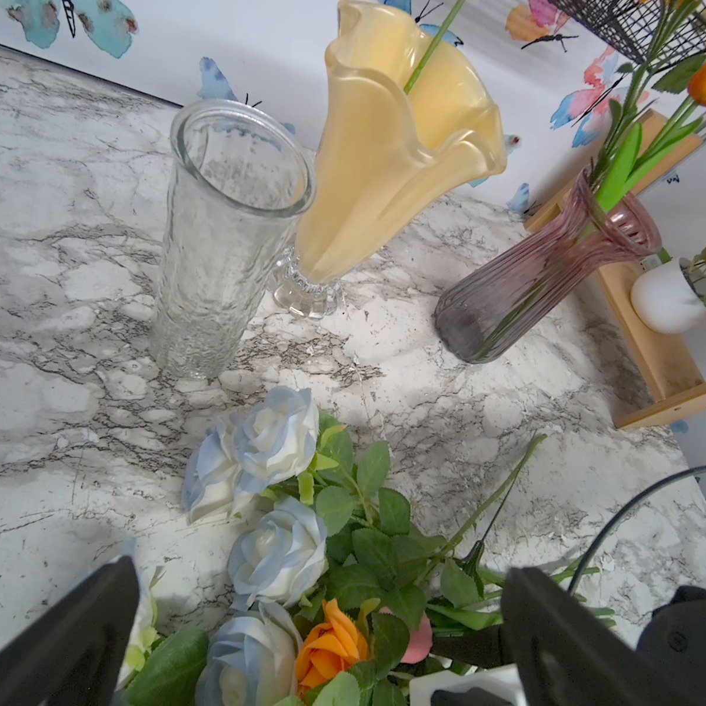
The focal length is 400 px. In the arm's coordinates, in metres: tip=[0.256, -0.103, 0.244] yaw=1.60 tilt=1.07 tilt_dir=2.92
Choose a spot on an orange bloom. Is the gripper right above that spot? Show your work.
Orange bloom: at (334, 648)
Where the gripper would land: (180, 604)
Error right in the image ≈ 0.072 m
Error up in the image ≈ -0.020 m
Image right, in the arm's axes = (cos(yaw), sin(yaw)) = (cos(1.60), sin(1.60)) = (-0.029, 1.000)
Image up, in the arm's axes = (-sin(yaw), cos(yaw)) = (-1.000, -0.029)
Move = error right × image right + error up × image up = 0.072 × (-0.029, 1.000) + (-0.020) × (-1.000, -0.029) = (0.018, 0.073) m
Goal = tip + move = (0.256, -0.103) + (0.018, 0.073) = (0.274, -0.030) m
Distance to move = √(0.018² + 0.073²) = 0.075 m
Lined up (within 0.02 m)? 0.075 ≥ 0.02, so no
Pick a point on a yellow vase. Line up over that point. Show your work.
Yellow vase: at (405, 145)
Where the gripper would land: (180, 604)
Error right in the image ≈ 0.059 m
Error up in the image ≈ 0.217 m
Image right, in the arm's axes = (cos(yaw), sin(yaw)) = (cos(1.60), sin(1.60)) = (-0.029, 1.000)
Image up, in the arm's axes = (-sin(yaw), cos(yaw)) = (-1.000, -0.029)
Move = error right × image right + error up × image up = 0.059 × (-0.029, 1.000) + 0.217 × (-1.000, -0.029) = (-0.219, 0.053) m
Goal = tip + move = (0.256, -0.103) + (-0.219, 0.053) = (0.037, -0.050) m
Distance to move = √((-0.219)² + 0.053²) = 0.225 m
Lined up before moving (within 0.02 m)? 0.225 ≥ 0.02, so no
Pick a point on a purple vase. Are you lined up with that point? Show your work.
Purple vase: at (491, 307)
Where the gripper would land: (180, 604)
Error right in the image ≈ 0.265 m
Error up in the image ≈ 0.260 m
Image right, in the arm's axes = (cos(yaw), sin(yaw)) = (cos(1.60), sin(1.60)) = (-0.029, 1.000)
Image up, in the arm's axes = (-sin(yaw), cos(yaw)) = (-1.000, -0.029)
Move = error right × image right + error up × image up = 0.265 × (-0.029, 1.000) + 0.260 × (-1.000, -0.029) = (-0.268, 0.257) m
Goal = tip + move = (0.256, -0.103) + (-0.268, 0.257) = (-0.012, 0.154) m
Distance to move = √((-0.268)² + 0.257²) = 0.371 m
Lined up (within 0.02 m)? 0.371 ≥ 0.02, so no
